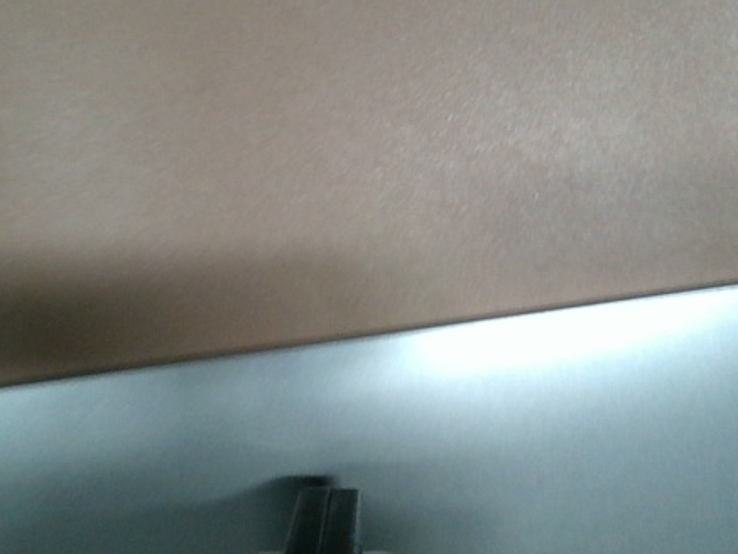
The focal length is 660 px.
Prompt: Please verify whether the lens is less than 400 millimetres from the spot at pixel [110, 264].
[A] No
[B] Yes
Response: [B]

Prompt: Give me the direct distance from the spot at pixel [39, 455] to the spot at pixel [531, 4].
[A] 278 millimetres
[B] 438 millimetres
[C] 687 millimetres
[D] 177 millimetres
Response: [D]

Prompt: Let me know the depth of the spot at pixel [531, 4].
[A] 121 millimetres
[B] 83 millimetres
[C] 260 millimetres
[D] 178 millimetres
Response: [D]

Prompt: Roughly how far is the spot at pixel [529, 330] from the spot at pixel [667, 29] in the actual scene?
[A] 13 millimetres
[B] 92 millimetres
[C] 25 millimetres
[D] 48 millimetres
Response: [B]

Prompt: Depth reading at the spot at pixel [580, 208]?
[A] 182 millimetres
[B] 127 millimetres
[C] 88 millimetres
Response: [A]

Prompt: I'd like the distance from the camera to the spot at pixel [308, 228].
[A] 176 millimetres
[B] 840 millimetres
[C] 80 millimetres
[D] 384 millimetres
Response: [A]

